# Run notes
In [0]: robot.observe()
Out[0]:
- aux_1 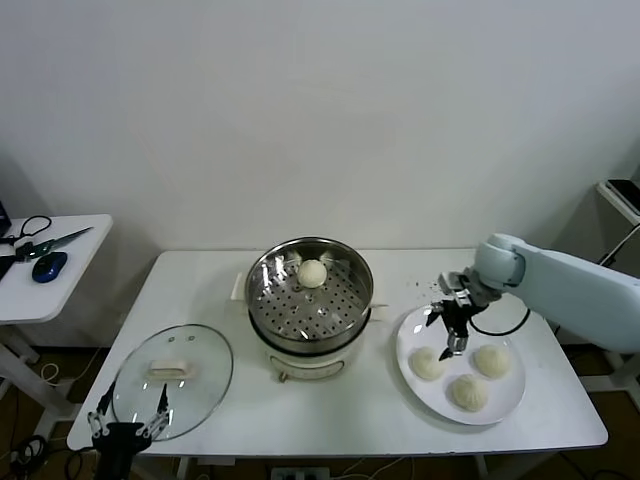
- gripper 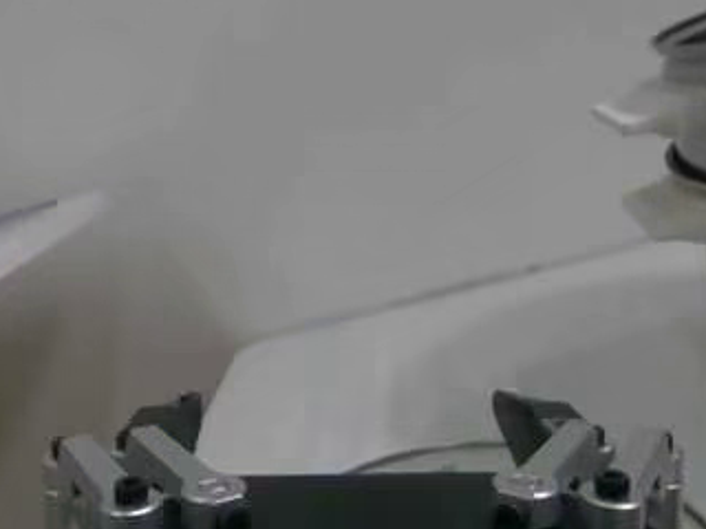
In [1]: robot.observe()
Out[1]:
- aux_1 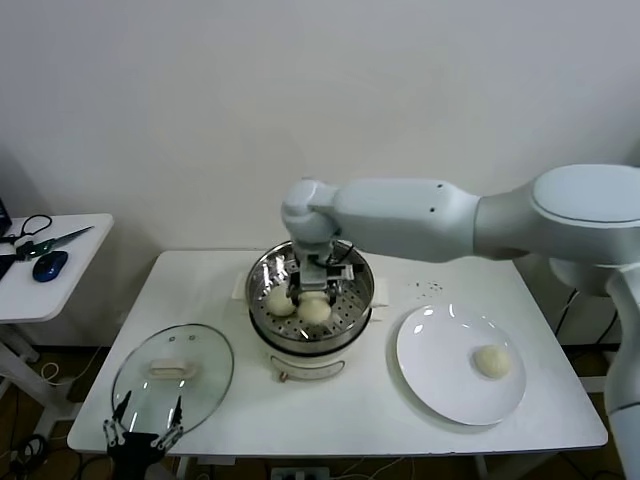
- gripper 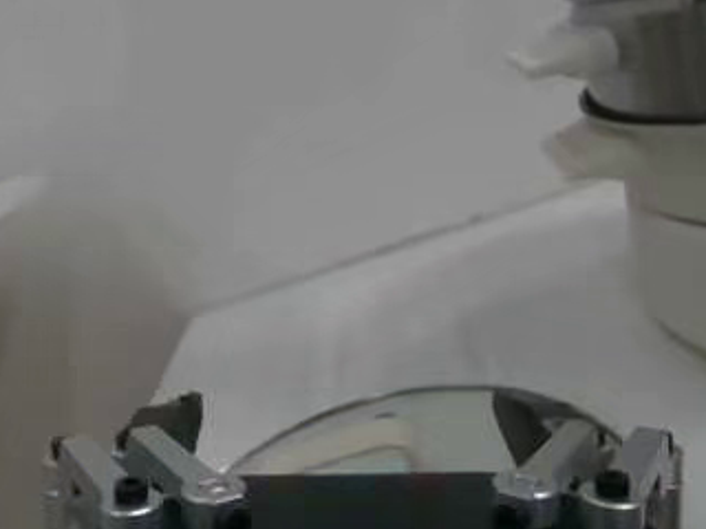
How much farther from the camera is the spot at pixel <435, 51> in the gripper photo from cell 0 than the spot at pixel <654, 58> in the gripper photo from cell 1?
342 millimeters.

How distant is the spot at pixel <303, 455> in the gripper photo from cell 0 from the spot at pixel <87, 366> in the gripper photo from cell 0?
386 millimeters.

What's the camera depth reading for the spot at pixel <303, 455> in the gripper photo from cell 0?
527 millimeters.

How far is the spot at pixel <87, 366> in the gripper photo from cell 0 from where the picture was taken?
806 millimeters.

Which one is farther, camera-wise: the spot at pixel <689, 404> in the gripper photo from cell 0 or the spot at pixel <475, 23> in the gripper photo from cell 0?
The spot at pixel <475, 23> in the gripper photo from cell 0.

